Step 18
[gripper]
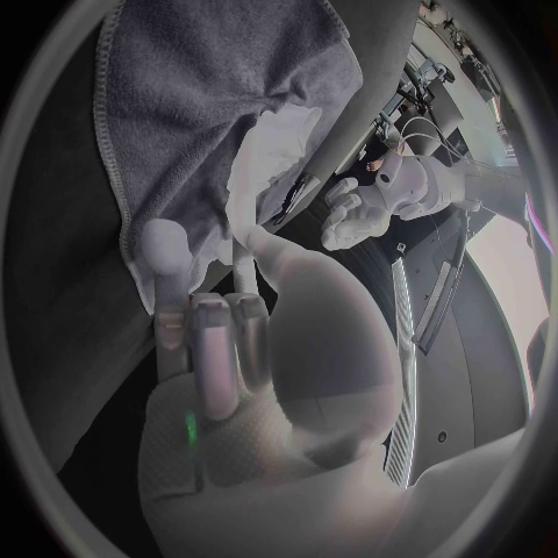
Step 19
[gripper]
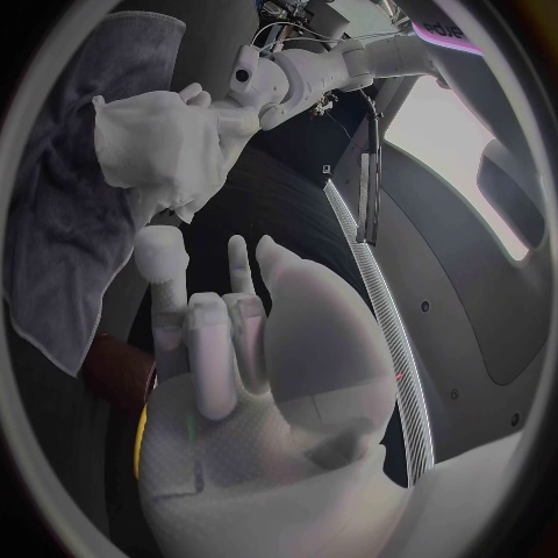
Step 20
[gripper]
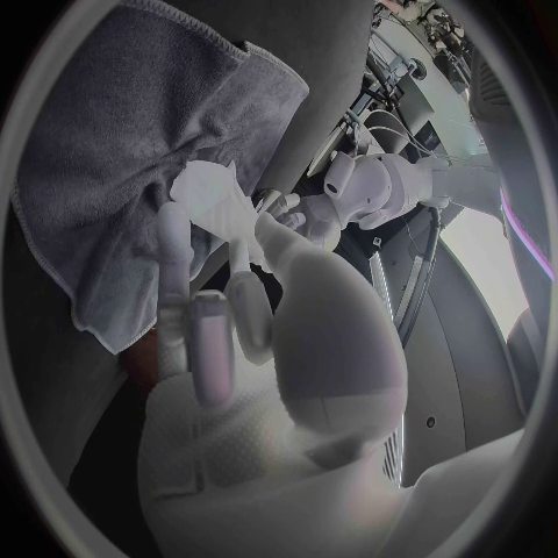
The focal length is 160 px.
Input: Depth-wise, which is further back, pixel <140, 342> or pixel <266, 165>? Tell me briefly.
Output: Farther: pixel <266, 165>
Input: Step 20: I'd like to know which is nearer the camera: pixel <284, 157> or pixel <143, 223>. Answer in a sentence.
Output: Pixel <143, 223> sits closer.
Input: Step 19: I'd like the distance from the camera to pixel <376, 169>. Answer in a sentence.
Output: That's 0.556 m.
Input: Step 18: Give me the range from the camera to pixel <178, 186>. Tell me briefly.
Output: 0.081 m from the camera.
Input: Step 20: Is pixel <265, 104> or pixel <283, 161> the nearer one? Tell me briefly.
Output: Looks like pixel <265, 104>.
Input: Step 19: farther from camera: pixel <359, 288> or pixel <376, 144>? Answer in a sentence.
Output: That's pixel <359, 288>.
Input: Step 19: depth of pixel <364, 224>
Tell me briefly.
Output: About 0.679 m from the camera.
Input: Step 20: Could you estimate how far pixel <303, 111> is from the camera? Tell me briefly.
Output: Close to 0.222 m.
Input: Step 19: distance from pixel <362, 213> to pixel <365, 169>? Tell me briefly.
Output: Approximately 0.181 m.
